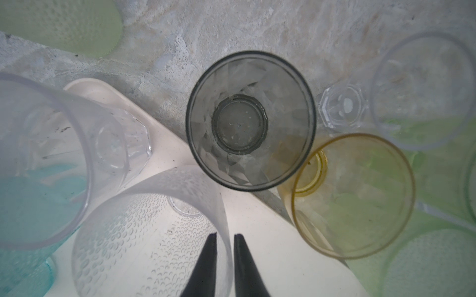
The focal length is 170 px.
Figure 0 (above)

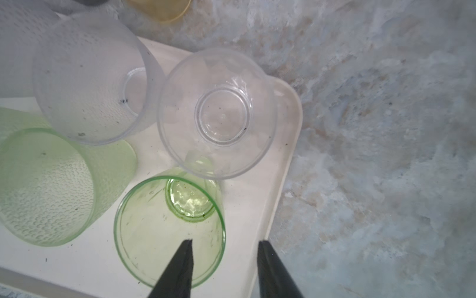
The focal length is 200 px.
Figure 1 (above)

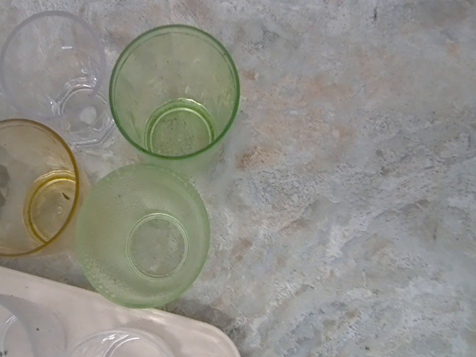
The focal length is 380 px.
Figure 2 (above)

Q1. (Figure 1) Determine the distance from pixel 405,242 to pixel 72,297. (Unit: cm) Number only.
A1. 36.0

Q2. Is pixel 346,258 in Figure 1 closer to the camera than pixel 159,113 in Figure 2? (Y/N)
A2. Y.

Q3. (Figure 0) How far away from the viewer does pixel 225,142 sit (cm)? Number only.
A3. 17.2

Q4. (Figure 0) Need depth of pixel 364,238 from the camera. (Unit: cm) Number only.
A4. 10.7

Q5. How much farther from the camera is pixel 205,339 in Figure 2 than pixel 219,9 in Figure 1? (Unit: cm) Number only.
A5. 7.6

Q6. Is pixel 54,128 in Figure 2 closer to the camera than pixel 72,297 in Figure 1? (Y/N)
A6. N.

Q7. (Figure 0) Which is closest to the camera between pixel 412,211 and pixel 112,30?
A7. pixel 412,211

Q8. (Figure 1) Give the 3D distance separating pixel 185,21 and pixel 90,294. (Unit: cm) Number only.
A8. 29.3

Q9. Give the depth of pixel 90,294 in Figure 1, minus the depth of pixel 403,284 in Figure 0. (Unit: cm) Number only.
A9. 11.6

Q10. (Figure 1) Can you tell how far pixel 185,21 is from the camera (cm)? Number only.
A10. 18.5

